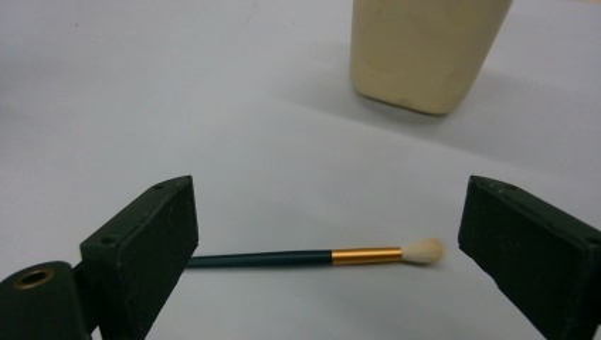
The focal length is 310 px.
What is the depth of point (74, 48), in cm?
30.4
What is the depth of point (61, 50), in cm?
30.3
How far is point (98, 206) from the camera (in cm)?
18.9
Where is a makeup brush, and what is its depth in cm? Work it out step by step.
Pixel: (423, 252)
Edges: (213, 255), (442, 251)
Apparent size = sqrt((442 - 213)^2 + (255 - 251)^2) = 229 px
Real size ≈ 11.7 cm
Depth = focal length * real size / apparent size = 310 * 11.7 / 229 = 15.8 cm
